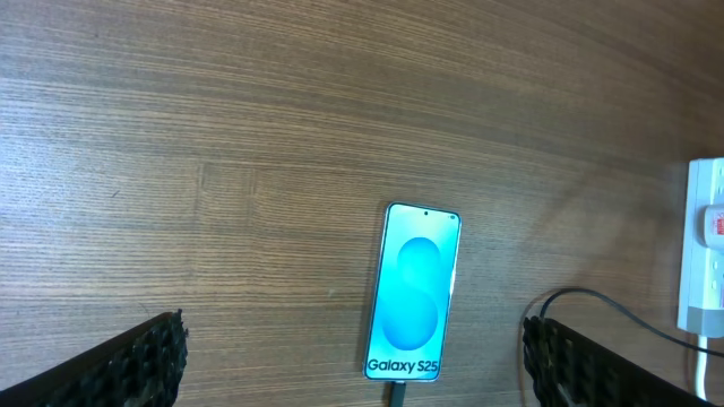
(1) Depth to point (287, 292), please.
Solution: 281 mm
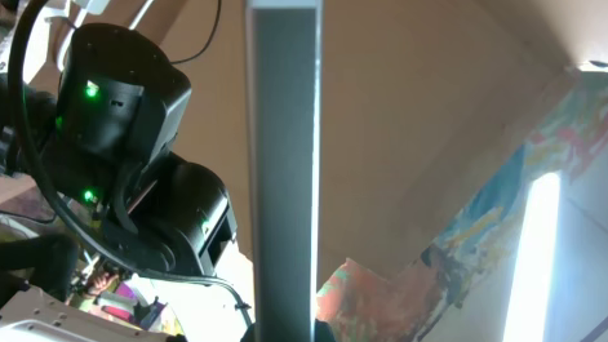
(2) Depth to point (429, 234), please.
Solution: 1029 mm
